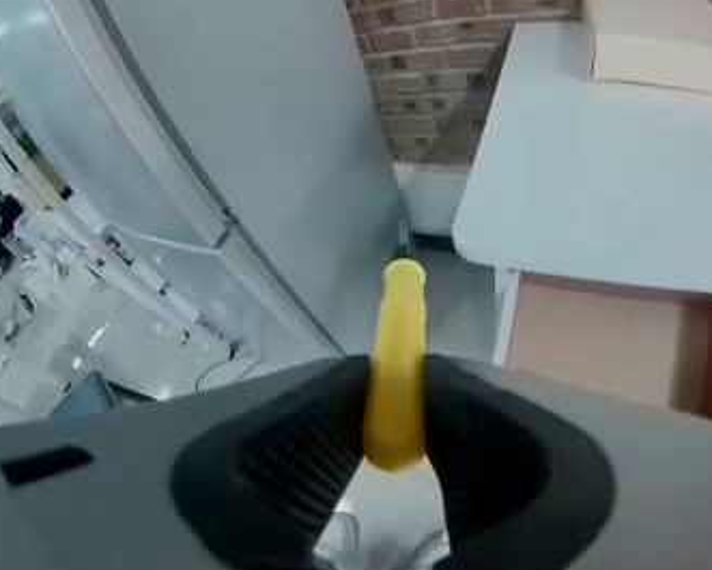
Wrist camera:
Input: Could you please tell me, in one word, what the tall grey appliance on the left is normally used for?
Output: Refrigeration
Input: Pick the nearer of the drawer @ column 635, row 347 and the surface at column 429, row 252. Answer in a sentence.
Output: The closer one is the drawer @ column 635, row 347.
Input: What's the camera depth reading for the flat cardboard box @ column 678, row 41? A rough figure will do. Tell me briefly.
Output: 192 mm, roughly.
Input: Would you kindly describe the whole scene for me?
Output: A gripper with dark fingers is holding a yellow object upright over a pale floor. A tall grey appliance stands on the left, and a white table with an open drawer is on the right. There is a brick-patterned wall at the back and a cluttered area at the far left.
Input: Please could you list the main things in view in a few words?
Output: Gripper, yellow-handled tool, grey fridge, white table, open drawer, box, brick wall
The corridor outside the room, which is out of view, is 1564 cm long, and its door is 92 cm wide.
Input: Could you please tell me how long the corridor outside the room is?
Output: The corridor outside the room is 1564 cm long.
